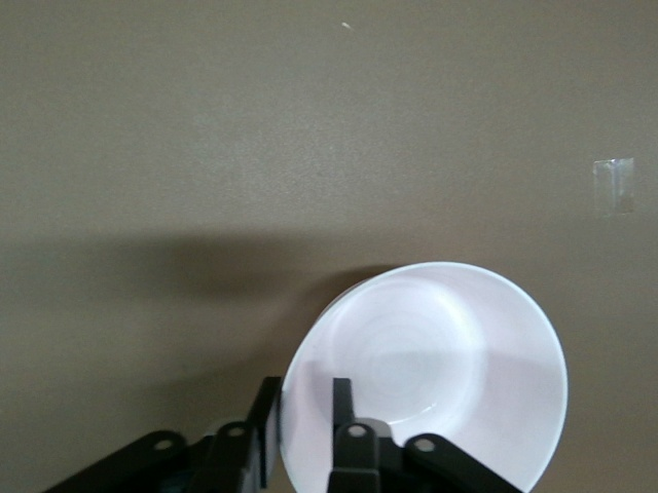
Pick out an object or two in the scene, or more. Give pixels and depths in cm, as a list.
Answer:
- bowl (443, 361): 18.3 cm

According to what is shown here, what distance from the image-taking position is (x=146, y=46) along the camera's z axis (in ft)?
0.524

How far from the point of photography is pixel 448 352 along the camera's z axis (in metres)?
0.182

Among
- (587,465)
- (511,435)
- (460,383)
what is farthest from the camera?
(587,465)

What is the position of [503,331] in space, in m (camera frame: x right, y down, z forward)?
(0.072, 0.034, 0.167)

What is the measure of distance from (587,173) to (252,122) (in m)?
0.166

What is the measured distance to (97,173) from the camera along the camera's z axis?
0.531 feet

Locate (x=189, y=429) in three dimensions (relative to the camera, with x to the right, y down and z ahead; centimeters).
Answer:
(-6.5, 8.2, 18.1)

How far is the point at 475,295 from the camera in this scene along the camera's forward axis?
6.50 inches

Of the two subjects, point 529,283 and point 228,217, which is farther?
point 529,283

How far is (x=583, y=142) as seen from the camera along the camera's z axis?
19.7 cm

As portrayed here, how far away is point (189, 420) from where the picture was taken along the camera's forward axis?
0.181 meters

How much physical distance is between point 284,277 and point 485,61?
0.137 metres

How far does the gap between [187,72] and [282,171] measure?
5.5 centimetres

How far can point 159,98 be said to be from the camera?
16.3 cm

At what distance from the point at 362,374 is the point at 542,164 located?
133 millimetres

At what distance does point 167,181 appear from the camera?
0.547 ft

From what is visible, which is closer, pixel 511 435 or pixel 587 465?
pixel 511 435
